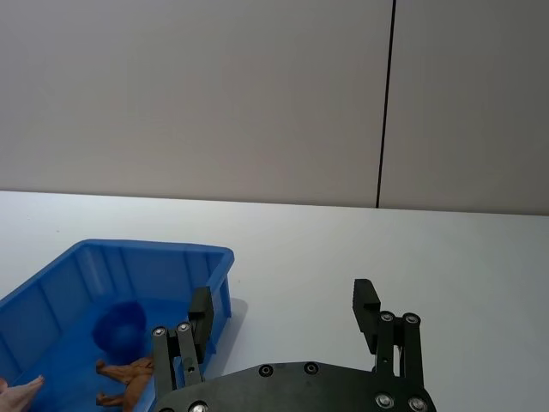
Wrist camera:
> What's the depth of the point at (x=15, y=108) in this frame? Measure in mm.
Approximately 617mm.
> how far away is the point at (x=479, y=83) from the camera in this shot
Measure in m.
Depth: 0.451m.
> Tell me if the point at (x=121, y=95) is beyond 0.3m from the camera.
Yes.
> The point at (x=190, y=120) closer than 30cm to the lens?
No.
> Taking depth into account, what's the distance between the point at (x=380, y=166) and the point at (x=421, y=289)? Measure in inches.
roughly 8.9in
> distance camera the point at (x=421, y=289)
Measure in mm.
I'd say 376mm.
